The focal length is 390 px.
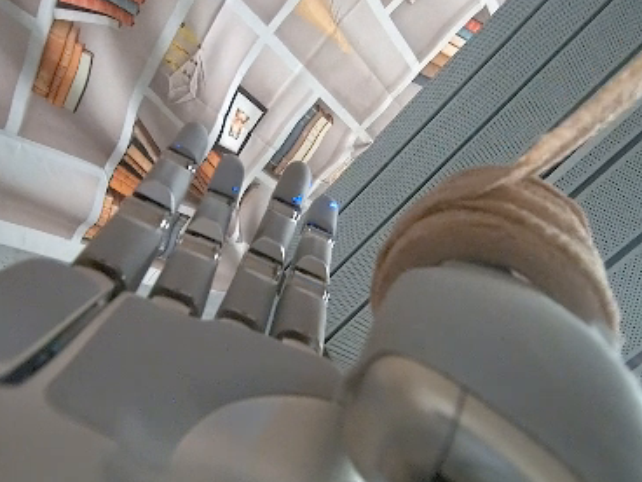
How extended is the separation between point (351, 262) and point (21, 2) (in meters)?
1.340

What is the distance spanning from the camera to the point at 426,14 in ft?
2.468

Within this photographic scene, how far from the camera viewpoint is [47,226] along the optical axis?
25.58 inches

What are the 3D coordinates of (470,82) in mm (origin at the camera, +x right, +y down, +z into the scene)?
(570, -575, 1608)

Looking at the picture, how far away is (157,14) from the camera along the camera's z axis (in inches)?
20.48

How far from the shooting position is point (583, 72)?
139.7 centimetres

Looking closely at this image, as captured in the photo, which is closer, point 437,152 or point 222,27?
point 222,27

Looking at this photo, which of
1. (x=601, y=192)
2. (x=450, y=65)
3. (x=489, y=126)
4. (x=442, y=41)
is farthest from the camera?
(x=450, y=65)

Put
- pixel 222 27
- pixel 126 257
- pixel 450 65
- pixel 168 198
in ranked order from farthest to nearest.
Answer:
pixel 450 65
pixel 222 27
pixel 168 198
pixel 126 257

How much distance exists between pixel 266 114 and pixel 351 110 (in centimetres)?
19.2

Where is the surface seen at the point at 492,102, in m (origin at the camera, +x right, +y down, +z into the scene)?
(0.620, -0.477, 1.531)

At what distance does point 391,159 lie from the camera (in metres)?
1.694

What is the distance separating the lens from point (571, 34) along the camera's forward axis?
1.455 m

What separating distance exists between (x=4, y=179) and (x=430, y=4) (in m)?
0.794

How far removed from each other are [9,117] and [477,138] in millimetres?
1444

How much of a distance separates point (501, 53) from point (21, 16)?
5.224 ft

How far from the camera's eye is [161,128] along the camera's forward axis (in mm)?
640

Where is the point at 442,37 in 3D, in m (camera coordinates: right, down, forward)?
(0.234, -0.375, 0.805)

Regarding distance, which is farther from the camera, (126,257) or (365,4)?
(365,4)

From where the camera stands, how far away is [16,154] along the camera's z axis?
0.550 metres

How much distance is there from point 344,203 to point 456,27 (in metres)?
1.002

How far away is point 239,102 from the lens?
0.677m

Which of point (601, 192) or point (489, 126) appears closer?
point (601, 192)
